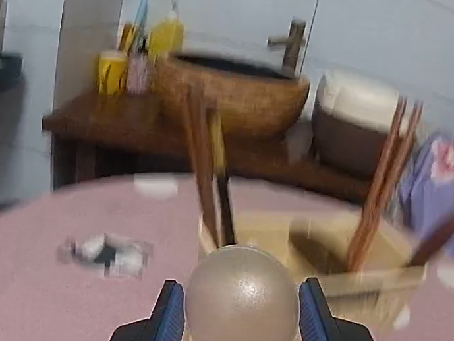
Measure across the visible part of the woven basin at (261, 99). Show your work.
Real size ~ 34.7 cm
Edges: (154, 81), (302, 109)
Size in pixels = sqrt((302 - 154)**2 + (109 - 81)**2) = 151 px
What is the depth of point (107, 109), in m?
0.935
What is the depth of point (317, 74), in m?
1.218
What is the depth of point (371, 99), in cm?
76.6
